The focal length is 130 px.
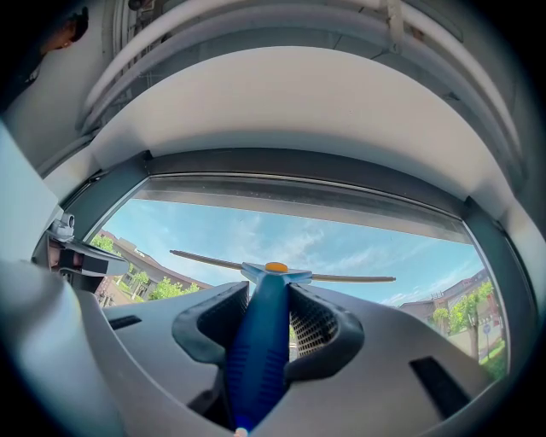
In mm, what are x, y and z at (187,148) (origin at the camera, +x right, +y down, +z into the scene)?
(-330, -284, 412)

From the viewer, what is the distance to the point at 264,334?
0.201ft

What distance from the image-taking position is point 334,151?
1.131 feet

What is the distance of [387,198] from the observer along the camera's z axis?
13.75 inches

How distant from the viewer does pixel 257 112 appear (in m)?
0.301

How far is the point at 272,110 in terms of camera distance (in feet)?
0.957

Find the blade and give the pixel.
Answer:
(281, 274)

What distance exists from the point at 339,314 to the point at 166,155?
723 mm

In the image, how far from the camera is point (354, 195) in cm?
37.6

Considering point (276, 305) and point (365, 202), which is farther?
point (365, 202)

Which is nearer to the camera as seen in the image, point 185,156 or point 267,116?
point 267,116

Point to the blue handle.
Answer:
[260, 341]

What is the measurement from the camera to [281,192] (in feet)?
1.427

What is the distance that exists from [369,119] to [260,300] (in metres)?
0.471

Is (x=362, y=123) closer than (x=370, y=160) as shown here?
Yes

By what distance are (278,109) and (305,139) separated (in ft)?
0.382

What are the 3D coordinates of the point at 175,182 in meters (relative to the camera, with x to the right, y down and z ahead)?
(-0.426, -0.173, 0.479)

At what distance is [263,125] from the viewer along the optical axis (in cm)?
32.7

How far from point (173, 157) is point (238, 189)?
336 mm
